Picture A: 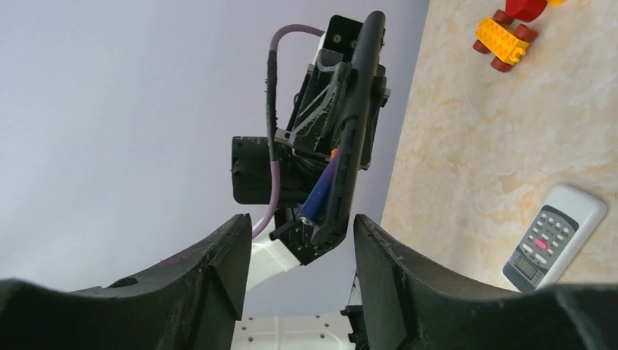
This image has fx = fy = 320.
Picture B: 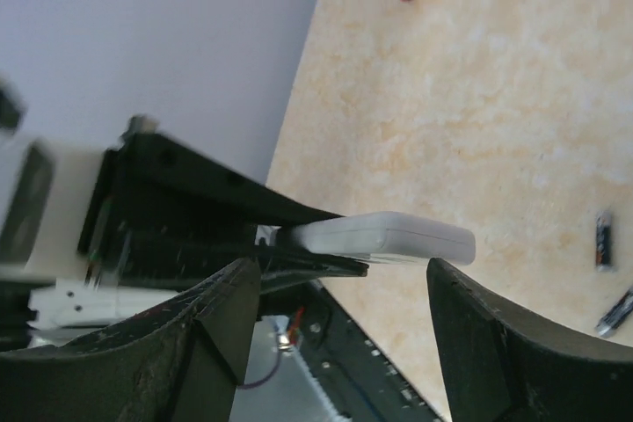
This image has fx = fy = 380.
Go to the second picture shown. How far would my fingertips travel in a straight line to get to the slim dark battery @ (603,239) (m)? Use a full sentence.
The Euclidean distance from the gripper fingertips to the slim dark battery @ (603,239) is 0.221 meters.
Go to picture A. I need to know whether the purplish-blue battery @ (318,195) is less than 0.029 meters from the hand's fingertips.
yes
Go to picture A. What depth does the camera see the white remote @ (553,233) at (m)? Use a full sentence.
The scene depth at the white remote @ (553,233) is 0.342 meters.
